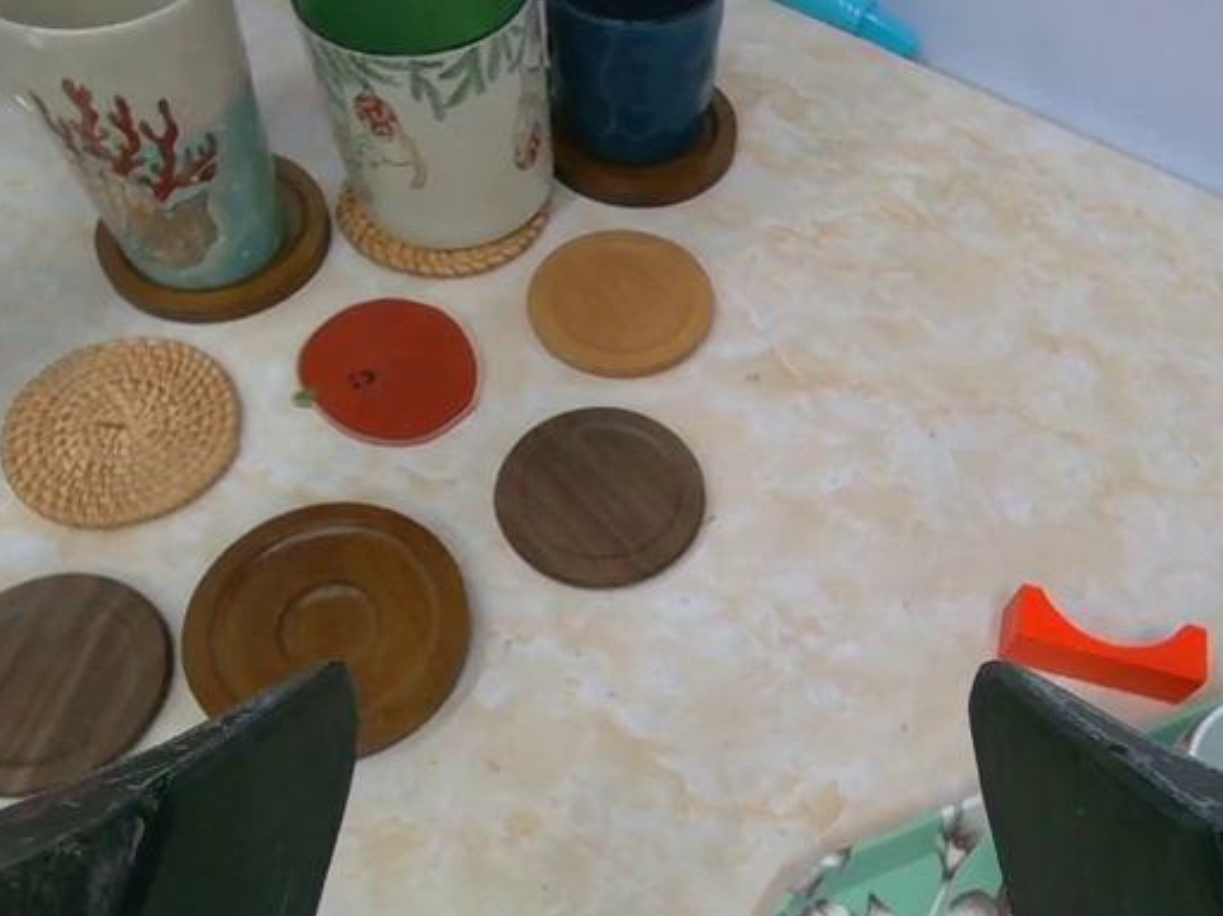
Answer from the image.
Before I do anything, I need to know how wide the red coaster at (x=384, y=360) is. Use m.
About 0.081 m.
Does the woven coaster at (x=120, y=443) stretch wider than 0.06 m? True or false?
true
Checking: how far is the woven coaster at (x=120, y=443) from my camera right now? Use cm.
I'd estimate 44.2 cm.
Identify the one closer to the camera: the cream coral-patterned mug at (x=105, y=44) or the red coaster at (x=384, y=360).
That's the cream coral-patterned mug.
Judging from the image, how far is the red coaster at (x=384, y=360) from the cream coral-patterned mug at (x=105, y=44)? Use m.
I get 0.161 m.
